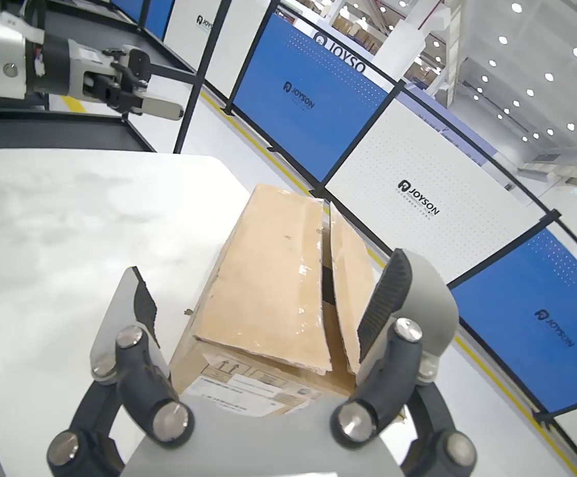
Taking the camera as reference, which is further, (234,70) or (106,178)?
(234,70)

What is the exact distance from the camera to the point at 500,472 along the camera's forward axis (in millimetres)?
1372

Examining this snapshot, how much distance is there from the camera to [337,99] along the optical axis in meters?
2.264

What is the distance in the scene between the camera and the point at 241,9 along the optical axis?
250.6 centimetres

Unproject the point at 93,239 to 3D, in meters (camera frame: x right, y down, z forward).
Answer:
(-0.300, 0.003, 0.359)

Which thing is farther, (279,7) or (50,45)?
(279,7)

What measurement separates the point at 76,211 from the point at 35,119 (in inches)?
24.73

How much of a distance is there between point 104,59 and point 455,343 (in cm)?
262.2

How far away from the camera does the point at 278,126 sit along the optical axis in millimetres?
2659

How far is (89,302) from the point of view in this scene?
11.94 inches

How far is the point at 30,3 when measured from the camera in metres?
0.180

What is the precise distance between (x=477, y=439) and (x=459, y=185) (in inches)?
68.53

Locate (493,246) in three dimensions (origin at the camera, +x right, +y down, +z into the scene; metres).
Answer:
(1.620, 0.073, 1.981)

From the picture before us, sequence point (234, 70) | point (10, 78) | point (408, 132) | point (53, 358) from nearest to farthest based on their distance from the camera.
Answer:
point (10, 78), point (53, 358), point (408, 132), point (234, 70)

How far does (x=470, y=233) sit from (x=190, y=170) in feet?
7.392

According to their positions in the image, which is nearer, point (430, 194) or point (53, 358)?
point (53, 358)

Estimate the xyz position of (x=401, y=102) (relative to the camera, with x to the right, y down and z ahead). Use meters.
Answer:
(0.919, -1.101, 2.028)

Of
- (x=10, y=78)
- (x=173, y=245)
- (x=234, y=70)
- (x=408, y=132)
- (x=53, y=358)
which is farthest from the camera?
(x=234, y=70)

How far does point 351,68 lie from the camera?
212.4 cm

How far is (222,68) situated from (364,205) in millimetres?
2282

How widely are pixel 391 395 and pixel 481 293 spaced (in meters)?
2.611

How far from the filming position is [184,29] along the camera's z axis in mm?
2878

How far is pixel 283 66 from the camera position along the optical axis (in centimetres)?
243.8
